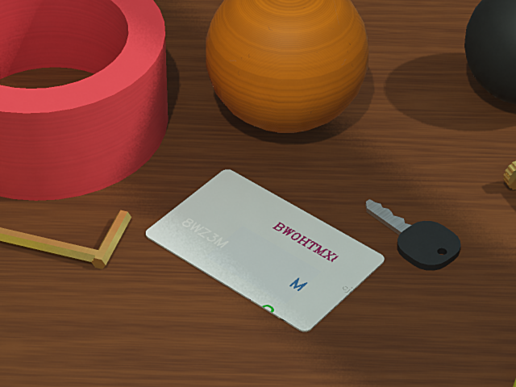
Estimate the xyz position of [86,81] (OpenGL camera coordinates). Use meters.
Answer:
(-0.071, 0.046, -0.637)

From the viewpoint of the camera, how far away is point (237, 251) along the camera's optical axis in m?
0.632

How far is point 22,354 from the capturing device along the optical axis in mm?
590

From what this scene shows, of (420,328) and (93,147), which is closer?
(420,328)

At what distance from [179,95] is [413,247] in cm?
14.2

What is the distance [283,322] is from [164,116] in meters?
0.124

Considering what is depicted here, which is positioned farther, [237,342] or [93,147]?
[93,147]

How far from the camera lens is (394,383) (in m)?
0.582

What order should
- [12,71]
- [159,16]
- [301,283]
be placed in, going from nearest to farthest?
[301,283]
[159,16]
[12,71]

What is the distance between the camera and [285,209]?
651 mm

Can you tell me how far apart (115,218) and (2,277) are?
5.3 centimetres

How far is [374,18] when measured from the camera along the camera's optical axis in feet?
2.471

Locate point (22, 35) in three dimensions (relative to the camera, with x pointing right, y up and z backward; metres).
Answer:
(-0.108, 0.072, -0.705)

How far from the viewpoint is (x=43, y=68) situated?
720mm

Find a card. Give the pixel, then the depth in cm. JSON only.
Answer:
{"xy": [266, 249], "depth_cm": 63.3}

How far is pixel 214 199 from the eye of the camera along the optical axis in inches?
25.76

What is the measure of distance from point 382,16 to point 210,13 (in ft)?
0.276

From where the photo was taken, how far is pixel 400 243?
24.92 inches
